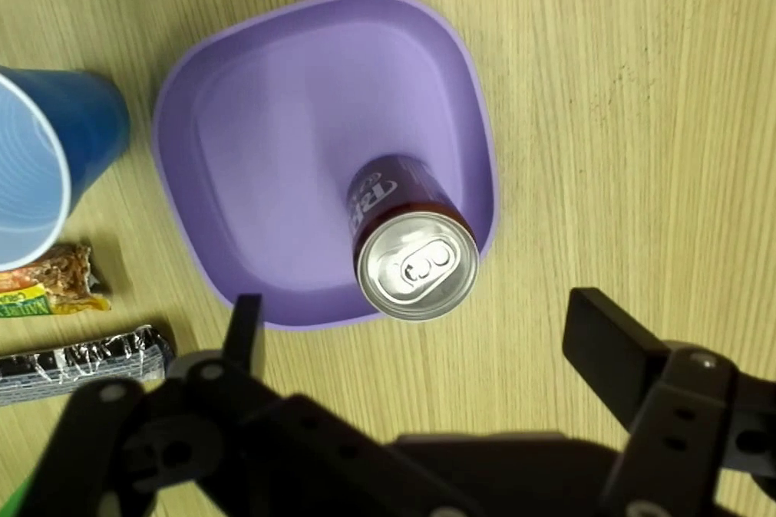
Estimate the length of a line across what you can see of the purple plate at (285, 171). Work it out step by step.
Actual size ≈ 18.5 cm
Edge pixels: (176, 216), (484, 107)
Apparent size = √((484 − 176)² + (216 − 107)²) = 327 px
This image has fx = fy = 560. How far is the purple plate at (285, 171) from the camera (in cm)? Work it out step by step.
Depth = focal length × actual size ÷ apparent size = 560 × 18.5 ÷ 327 = 31.7 cm
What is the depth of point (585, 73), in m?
0.316
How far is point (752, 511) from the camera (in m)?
0.443
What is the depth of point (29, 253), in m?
0.248
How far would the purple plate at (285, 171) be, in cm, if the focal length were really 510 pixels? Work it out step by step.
Depth = focal length × actual size ÷ apparent size = 510 × 18.5 ÷ 327 = 28.9 cm
